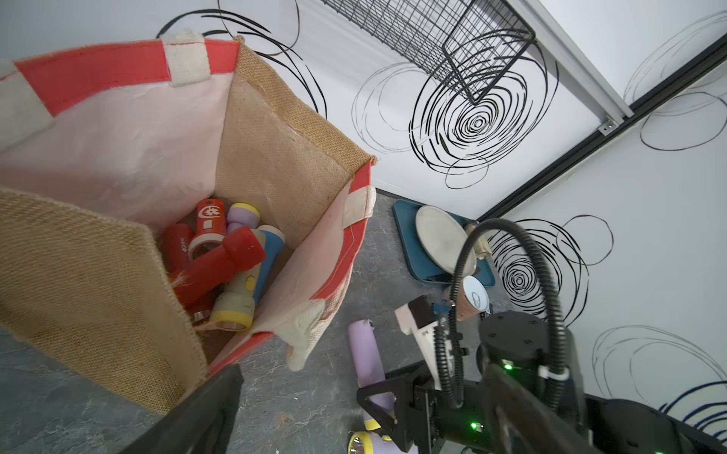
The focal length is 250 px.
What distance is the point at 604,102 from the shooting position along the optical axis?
21.27 inches

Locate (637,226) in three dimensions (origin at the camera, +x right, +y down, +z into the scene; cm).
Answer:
(61.5, -0.6, 56.4)

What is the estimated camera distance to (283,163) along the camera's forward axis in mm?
308

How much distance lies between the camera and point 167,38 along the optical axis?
0.679 feet

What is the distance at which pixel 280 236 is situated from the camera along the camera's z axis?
392mm

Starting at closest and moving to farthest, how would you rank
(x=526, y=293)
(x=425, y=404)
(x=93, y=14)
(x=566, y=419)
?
(x=566, y=419) → (x=425, y=404) → (x=93, y=14) → (x=526, y=293)

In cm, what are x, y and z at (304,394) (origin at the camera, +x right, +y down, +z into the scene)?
(-7.5, 20.6, 33.9)

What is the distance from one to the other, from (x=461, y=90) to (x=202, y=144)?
19.04 inches

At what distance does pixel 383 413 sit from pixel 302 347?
0.212 meters

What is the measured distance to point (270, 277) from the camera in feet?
1.244

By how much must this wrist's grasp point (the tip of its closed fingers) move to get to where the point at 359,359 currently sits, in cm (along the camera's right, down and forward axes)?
(-0.2, 13.0, 27.9)

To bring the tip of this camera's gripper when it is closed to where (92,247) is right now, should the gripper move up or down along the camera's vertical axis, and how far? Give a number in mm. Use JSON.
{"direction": "up", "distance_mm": 42}

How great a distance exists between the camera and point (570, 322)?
63.8 cm

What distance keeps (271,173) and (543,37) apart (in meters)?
0.489

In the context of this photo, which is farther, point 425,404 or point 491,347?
point 425,404

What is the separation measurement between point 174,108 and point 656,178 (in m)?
0.877

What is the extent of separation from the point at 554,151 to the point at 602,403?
0.653m

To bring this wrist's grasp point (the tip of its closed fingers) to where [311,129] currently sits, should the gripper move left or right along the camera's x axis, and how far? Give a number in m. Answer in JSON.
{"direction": "left", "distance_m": 0.054}

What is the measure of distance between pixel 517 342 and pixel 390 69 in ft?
1.525

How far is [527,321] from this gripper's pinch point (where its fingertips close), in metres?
0.204

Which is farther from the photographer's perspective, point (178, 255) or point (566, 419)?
point (178, 255)

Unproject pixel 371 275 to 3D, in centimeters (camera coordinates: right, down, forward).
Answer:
(2.1, 8.5, 50.5)

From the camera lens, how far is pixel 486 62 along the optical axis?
0.487m

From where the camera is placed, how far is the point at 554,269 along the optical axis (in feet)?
2.266

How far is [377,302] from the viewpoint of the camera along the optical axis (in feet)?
1.569

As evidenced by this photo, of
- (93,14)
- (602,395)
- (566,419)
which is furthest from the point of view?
(602,395)
